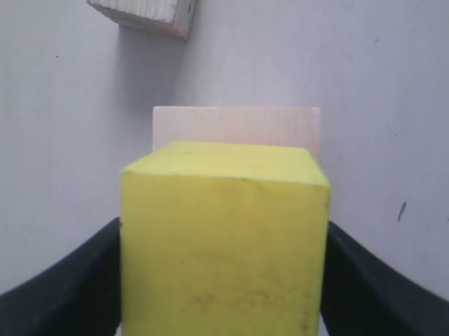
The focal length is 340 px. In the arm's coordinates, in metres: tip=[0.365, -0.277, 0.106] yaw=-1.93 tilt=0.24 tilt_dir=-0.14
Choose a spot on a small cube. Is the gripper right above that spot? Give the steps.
Small cube: at (165, 17)
Going straight down, the gripper lands at: (227, 244)
Gap right in the image: about -0.037 m
Gap up in the image: about 0.095 m
Image right, in the arm's axes = (cos(yaw), sin(yaw)) = (cos(-1.93), sin(-1.93)) = (-0.352, -0.936)
Image up, in the arm's axes = (-sin(yaw), cos(yaw)) = (0.936, -0.352)
Move = gap right * image right + gap up * image up = -0.037 * (-0.352, -0.936) + 0.095 * (0.936, -0.352) = (0.102, 0.001) m
New position = tip + move = (0.365, -0.277) + (0.102, 0.001) = (0.467, -0.276) m
Distance to move = sqrt(0.102^2 + 0.001^2) = 0.102 m
Lined up (within 0.02 m)? 0.102 >= 0.02, so no
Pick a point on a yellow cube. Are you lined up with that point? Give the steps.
Yellow cube: at (225, 220)
Going straight down, the gripper lands at: (227, 244)
Gap right in the image: about 0.001 m
Gap up in the image: about 0.018 m
Image right, in the arm's axes = (cos(yaw), sin(yaw)) = (cos(-1.93), sin(-1.93)) = (-0.352, -0.936)
Image up, in the arm's axes = (-sin(yaw), cos(yaw)) = (0.936, -0.352)
Move = gap right * image right + gap up * image up = 0.001 * (-0.352, -0.936) + 0.018 * (0.936, -0.352) = (0.016, -0.007) m
New position = tip + move = (0.365, -0.277) + (0.016, -0.007) = (0.381, -0.284) m
Distance to move = sqrt(0.016^2 + (-0.007)^2) = 0.017 m
Lined up (within 0.02 m)? 0.017 < 0.02, so yes
